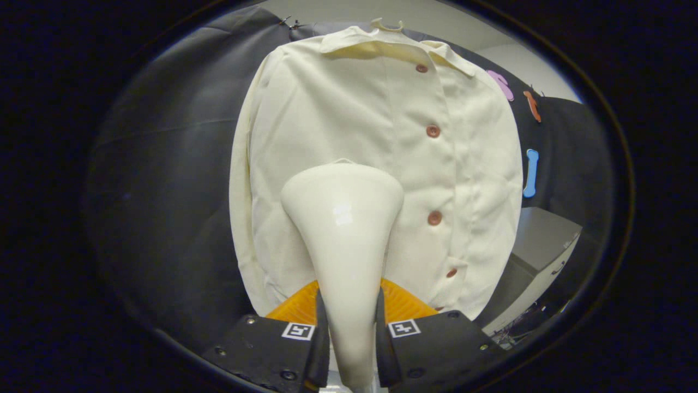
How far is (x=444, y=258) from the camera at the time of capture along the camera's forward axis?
16.6 centimetres

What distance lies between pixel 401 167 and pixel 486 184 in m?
0.109

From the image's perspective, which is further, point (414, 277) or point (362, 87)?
point (414, 277)

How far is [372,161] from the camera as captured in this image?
154 mm

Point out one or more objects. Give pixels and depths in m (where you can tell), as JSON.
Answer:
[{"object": "white garment steamer", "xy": [343, 218]}, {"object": "cream button-up shirt", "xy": [382, 136], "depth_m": 0.148}]

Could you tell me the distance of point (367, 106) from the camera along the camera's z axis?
0.472 ft

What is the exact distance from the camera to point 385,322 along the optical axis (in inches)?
2.69

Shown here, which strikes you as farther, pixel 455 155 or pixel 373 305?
pixel 455 155

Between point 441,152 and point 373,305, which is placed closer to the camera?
point 373,305

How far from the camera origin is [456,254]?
6.64 inches

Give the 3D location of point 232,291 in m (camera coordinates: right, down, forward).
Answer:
(-0.270, 0.231, 0.263)

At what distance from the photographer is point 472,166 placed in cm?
15.3

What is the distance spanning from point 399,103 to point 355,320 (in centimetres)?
20.9

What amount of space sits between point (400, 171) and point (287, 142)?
110 millimetres

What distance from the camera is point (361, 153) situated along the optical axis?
15.4 cm

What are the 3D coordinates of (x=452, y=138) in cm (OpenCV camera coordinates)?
(10.0, -7.2, 14.7)

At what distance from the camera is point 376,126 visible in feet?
0.478

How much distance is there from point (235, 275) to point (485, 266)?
0.453 meters
